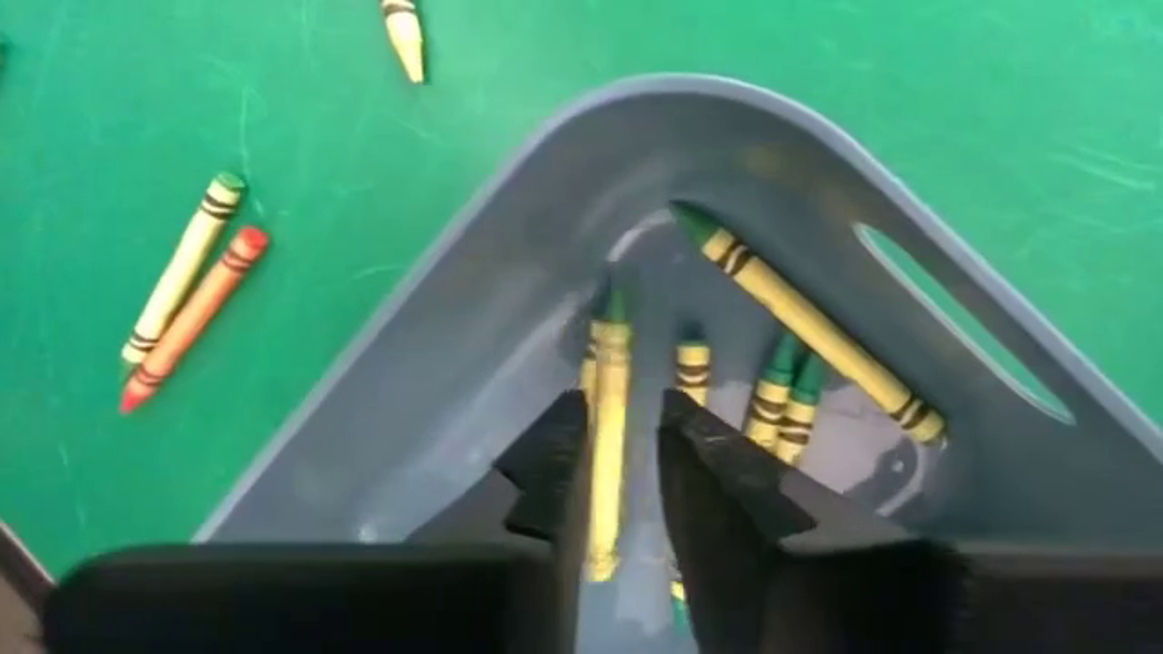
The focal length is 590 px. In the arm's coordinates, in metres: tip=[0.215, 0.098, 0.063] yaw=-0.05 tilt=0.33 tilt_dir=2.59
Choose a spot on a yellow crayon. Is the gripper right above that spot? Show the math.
Yellow crayon: pixel (716, 242)
Going straight down, the gripper lands at: (675, 347)
Error right in the image ≈ 0.011 m
Error up in the image ≈ 0.030 m
Image right, in the arm's axes = (cos(yaw), sin(yaw)) = (cos(-0.05), sin(-0.05)) = (0.999, -0.050)
Image up, in the arm's axes = (-sin(yaw), cos(yaw)) = (0.050, 0.999)
Move = error right × image right + error up × image up = 0.011 × (0.999, -0.050) + 0.030 × (0.050, 0.999) = (0.012, 0.029) m
Target = tip + move = (0.215, 0.098) + (0.012, 0.029) = (0.227, 0.127) m
Distance to move = √(0.012² + 0.029²) = 0.031 m
Lined up (within 0.02 m)? 0.031 ≥ 0.02, so no
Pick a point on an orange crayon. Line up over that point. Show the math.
Orange crayon: pixel (251, 238)
Going straight down, the gripper lands at: (675, 347)
Error right in the image ≈ -0.138 m
Error up in the image ≈ 0.028 m
Image right, in the arm's axes = (cos(yaw), sin(yaw)) = (cos(-0.05), sin(-0.05)) = (0.999, -0.050)
Image up, in the arm's axes = (-sin(yaw), cos(yaw)) = (0.050, 0.999)
Move = error right × image right + error up × image up = -0.138 × (0.999, -0.050) + 0.028 × (0.050, 0.999) = (-0.136, 0.035) m
Target = tip + move = (0.215, 0.098) + (-0.136, 0.035) = (0.079, 0.133) m
Distance to move = √((-0.136)² + 0.035²) = 0.140 m
Already lined up (within 0.02 m)? 0.140 ≥ 0.02, so no
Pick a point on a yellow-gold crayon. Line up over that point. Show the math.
Yellow-gold crayon: pixel (615, 335)
Going straight down, the gripper lands at: (675, 347)
Error right in the image ≈ -0.014 m
Error up in the image ≈ 0.005 m
Image right, in the arm's axes = (cos(yaw), sin(yaw)) = (cos(-0.05), sin(-0.05)) = (0.999, -0.050)
Image up, in the arm's axes = (-sin(yaw), cos(yaw)) = (0.050, 0.999)
Move = error right × image right + error up × image up = -0.014 × (0.999, -0.050) + 0.005 × (0.050, 0.999) = (-0.014, 0.006) m
Target = tip + move = (0.215, 0.098) + (-0.014, 0.006) = (0.201, 0.104) m
Distance to move = √((-0.014)² + 0.006²) = 0.015 m
Already lined up (within 0.02 m)? 0.015 < 0.02, so yes
